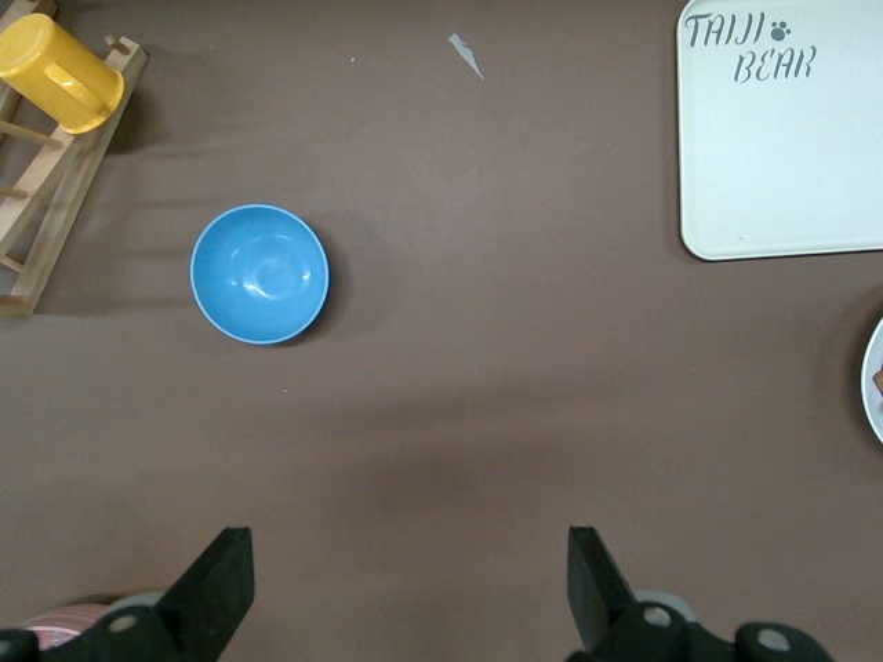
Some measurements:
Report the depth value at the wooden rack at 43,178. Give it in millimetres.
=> 503mm.
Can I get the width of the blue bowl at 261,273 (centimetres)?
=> 13.3cm.
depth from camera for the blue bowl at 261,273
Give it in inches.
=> 21.7in.
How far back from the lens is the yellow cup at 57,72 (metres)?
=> 0.449m.
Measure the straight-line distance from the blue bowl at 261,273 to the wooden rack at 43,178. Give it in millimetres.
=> 215mm.
